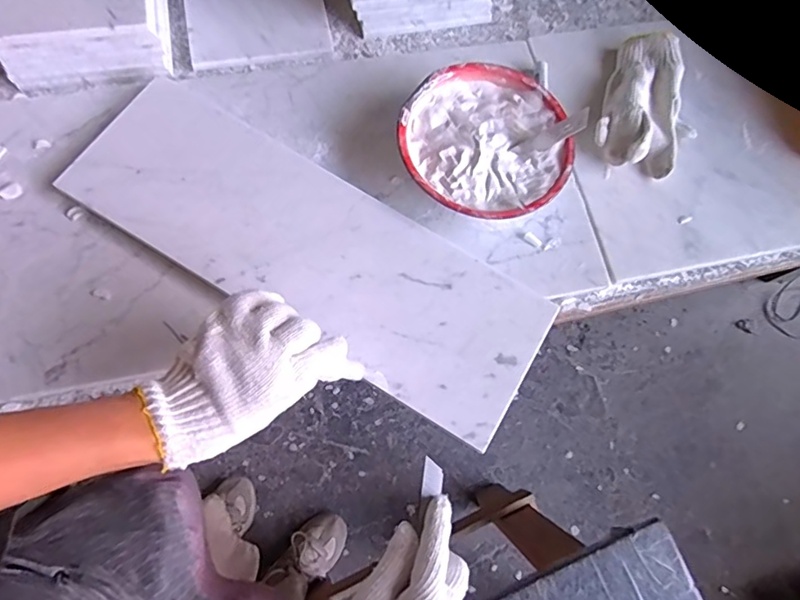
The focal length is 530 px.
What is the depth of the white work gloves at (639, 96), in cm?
58.1
